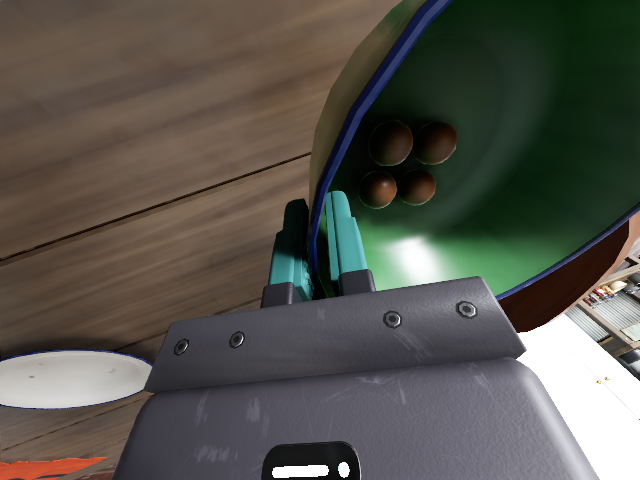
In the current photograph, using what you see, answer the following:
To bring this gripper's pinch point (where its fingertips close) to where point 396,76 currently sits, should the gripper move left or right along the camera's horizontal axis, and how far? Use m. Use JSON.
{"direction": "right", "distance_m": 0.040}

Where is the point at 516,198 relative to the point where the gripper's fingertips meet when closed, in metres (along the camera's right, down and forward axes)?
(0.144, -0.021, 0.042)

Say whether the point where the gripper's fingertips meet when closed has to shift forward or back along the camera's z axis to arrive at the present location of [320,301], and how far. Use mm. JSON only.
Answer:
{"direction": "back", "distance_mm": 63}

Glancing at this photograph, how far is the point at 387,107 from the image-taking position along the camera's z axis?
13.5 cm

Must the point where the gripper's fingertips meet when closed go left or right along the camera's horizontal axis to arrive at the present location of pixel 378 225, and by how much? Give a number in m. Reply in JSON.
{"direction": "right", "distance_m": 0.046}

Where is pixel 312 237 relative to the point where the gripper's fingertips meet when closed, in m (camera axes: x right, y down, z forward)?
(-0.004, 0.009, -0.052)

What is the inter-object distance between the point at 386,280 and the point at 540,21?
6.27 inches

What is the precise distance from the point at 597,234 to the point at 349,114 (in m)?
0.18

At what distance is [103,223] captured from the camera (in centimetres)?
25.3

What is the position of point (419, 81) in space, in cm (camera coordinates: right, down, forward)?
(5.5, -8.8, 13.0)

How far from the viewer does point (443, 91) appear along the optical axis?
13.7 cm

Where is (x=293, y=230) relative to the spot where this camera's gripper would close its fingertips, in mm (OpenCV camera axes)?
(-13, 6, -29)

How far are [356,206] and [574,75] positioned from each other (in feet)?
0.45

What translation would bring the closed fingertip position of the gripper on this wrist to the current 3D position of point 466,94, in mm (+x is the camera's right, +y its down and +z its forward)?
(87, -78, 11)

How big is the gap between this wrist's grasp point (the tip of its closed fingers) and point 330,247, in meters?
0.04

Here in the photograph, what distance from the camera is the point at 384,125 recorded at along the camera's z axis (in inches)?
4.99

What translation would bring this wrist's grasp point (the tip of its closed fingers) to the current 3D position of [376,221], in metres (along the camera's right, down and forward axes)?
(0.045, -0.005, 0.059)

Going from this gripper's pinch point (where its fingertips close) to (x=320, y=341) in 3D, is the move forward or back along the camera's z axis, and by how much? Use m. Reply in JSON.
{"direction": "back", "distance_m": 0.071}

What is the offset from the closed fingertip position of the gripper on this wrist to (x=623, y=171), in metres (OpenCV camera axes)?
(0.166, -0.028, -0.002)

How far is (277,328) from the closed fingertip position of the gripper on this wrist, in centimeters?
7.5
